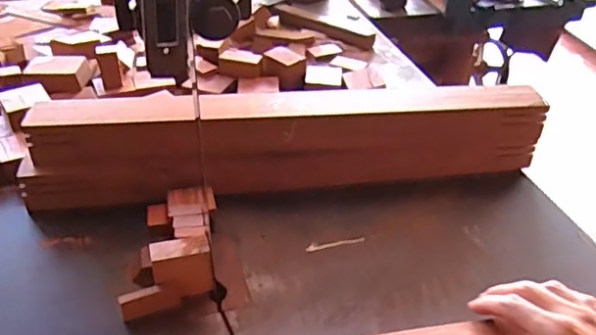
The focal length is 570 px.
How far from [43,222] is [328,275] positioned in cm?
32.6

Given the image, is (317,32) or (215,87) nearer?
(215,87)

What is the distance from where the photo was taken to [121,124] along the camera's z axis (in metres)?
0.62

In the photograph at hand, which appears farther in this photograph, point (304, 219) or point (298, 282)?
point (304, 219)

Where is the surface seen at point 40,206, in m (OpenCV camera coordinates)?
(-0.292, 0.044, 0.654)

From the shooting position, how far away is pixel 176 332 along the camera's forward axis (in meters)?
0.53

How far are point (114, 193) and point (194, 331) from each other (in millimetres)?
206

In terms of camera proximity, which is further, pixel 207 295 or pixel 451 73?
pixel 451 73

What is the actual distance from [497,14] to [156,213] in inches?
38.63

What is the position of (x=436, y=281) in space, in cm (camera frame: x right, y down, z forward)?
(14.1, 11.6, 58.2)

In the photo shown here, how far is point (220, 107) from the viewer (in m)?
0.64

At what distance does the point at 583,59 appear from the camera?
2641 millimetres

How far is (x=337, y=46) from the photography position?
38.87 inches

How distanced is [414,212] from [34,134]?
43.0 cm

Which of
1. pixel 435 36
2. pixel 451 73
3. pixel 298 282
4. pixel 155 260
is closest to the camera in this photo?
pixel 155 260

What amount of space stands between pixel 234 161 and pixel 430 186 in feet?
0.78

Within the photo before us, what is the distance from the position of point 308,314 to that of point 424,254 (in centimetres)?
14.9

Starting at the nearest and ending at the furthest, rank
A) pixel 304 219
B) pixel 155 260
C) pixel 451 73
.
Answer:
pixel 155 260 → pixel 304 219 → pixel 451 73

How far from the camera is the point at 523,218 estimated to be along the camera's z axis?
2.177ft

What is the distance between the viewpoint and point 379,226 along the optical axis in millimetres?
639

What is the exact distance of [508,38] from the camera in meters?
1.50

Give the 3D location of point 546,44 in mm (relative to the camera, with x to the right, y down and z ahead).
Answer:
(617, -305, 1421)

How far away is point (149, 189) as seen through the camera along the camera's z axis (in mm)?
648
